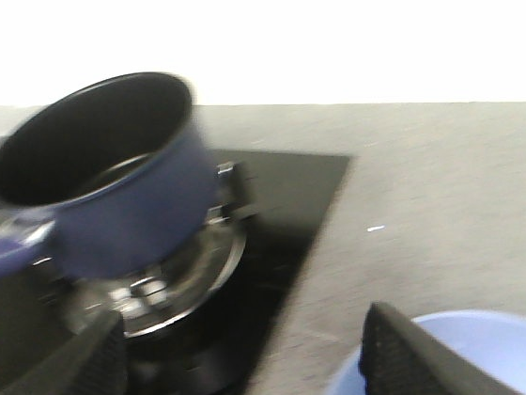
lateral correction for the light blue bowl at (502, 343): right
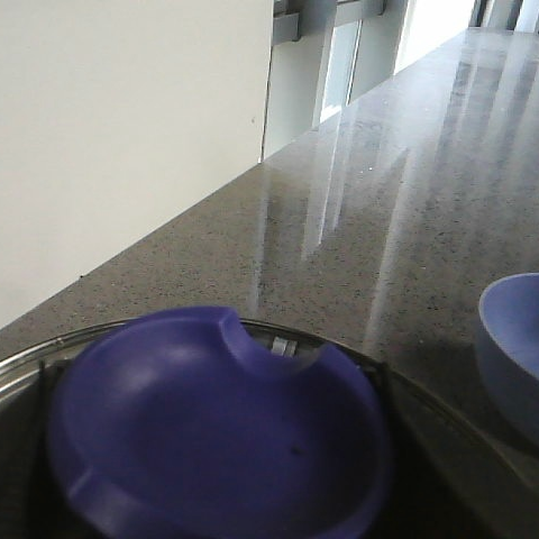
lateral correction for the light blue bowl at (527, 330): right
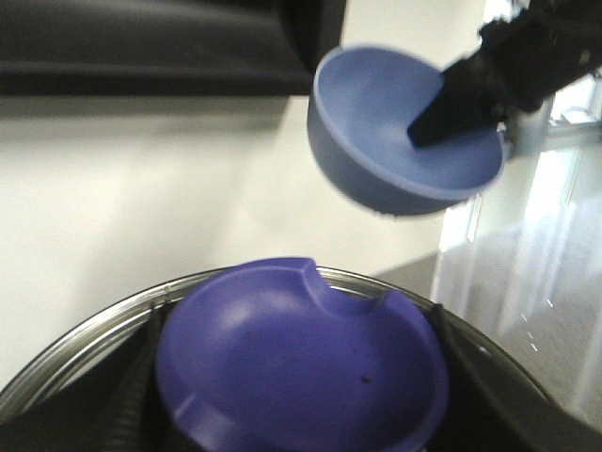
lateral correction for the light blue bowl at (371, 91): right
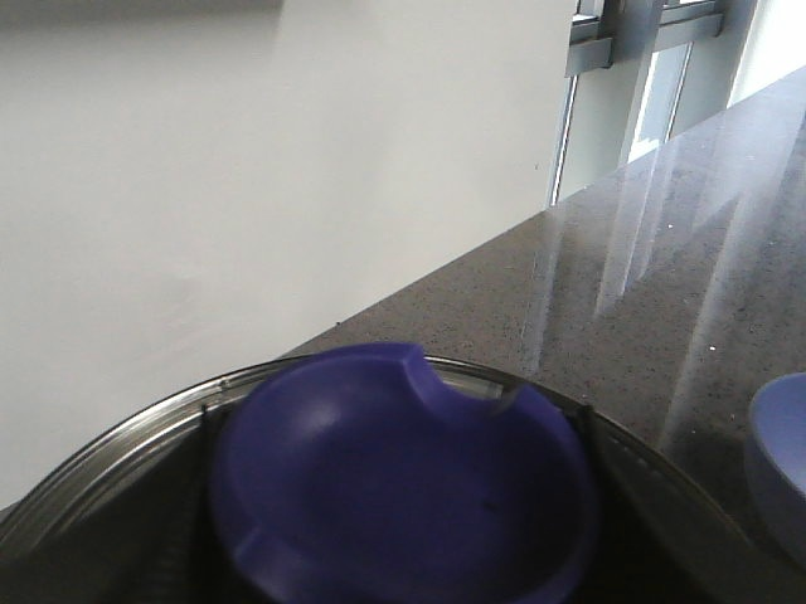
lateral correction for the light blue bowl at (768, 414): right
